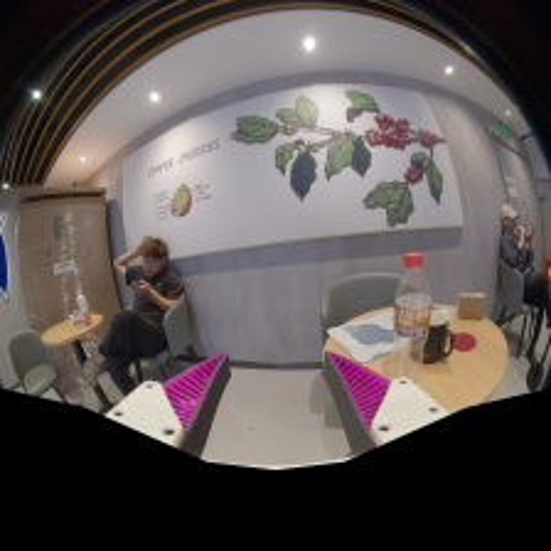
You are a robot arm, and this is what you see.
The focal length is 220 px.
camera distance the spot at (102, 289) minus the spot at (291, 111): 0.29 metres
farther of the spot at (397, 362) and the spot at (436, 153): the spot at (436, 153)
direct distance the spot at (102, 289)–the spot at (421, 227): 2.71 metres
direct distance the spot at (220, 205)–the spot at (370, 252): 1.12 metres
